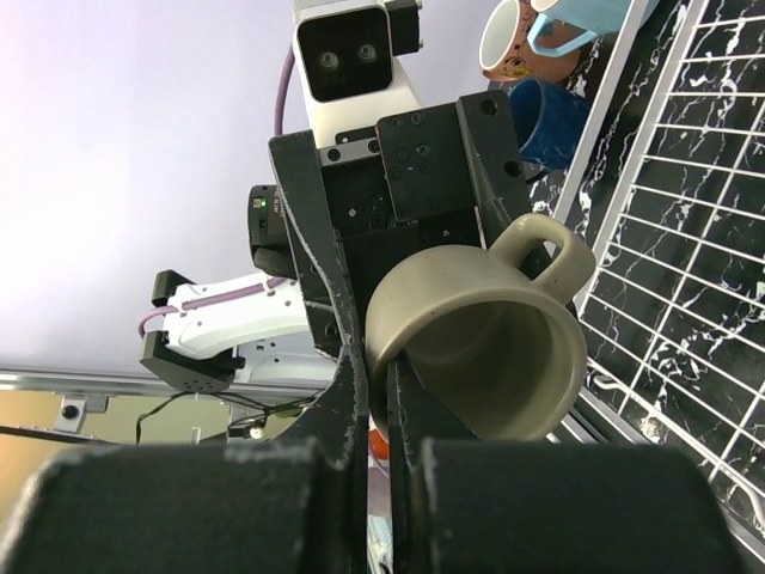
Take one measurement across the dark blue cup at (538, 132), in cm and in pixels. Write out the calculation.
Actual size ~ 8.5 cm
Endpoints: (527, 162), (556, 85)
Size in pixels = sqrt((556 - 527)**2 + (162 - 85)**2) = 82 px
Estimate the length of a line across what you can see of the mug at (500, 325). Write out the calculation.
Actual size ~ 6.5 cm
Endpoints: (366, 320), (579, 329)
Size in pixels = sqrt((579 - 366)**2 + (329 - 320)**2) = 213 px
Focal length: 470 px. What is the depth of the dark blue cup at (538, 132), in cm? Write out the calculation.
Distance from the camera = focal length * actual size / size in pixels = 470 * 8.5 / 82 = 48.7 cm
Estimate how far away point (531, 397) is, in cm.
16.1
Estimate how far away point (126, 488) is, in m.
0.031
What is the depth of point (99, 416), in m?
0.816
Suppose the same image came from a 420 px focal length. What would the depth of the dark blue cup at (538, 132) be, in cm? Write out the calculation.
Distance from the camera = focal length * actual size / size in pixels = 420 * 8.5 / 82 = 43.5 cm
